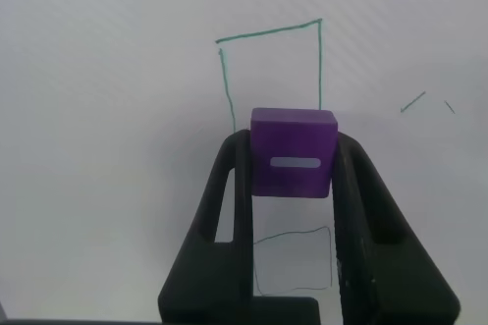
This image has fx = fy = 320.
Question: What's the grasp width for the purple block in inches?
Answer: 1.1 in

